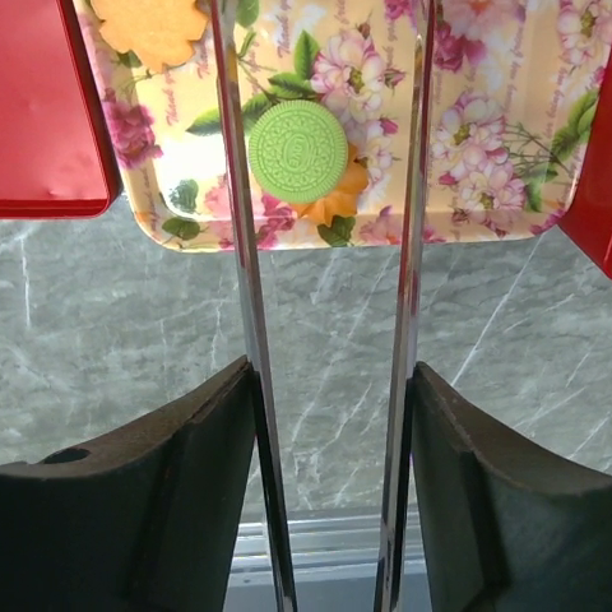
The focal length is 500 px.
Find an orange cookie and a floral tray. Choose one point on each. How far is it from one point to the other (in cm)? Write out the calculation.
Orange cookie: pixel (153, 28), depth ~ 19.1 cm
Floral tray: pixel (518, 73), depth ~ 22.3 cm
Gap across the image ~ 15.1 cm
Depth gap = 22.3 - 19.1 = 3.2 cm
Straight-line distance = sqrt(gap across the image**2 + depth gap**2) = sqrt(15.1**2 + 3.2**2) = 15.4 cm
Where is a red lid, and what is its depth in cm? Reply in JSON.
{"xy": [28, 140], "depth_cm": 22.6}
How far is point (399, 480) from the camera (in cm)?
12.5
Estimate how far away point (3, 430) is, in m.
0.326
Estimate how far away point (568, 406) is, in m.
0.351
